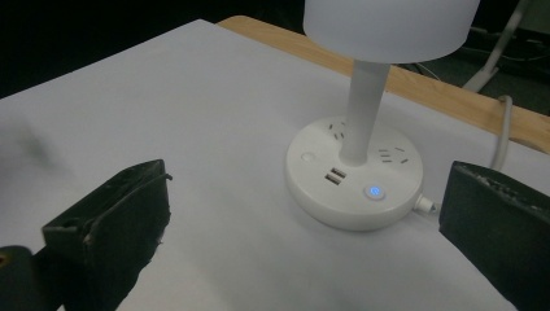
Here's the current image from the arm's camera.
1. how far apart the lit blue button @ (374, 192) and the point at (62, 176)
303 mm
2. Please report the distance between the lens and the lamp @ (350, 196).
218 mm
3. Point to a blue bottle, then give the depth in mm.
The camera can't see the blue bottle from here.
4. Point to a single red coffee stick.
I can't answer that: there isn't a single red coffee stick in the photo.
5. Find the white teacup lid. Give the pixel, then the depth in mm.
I can't see the white teacup lid here.
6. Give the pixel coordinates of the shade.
(389, 25)
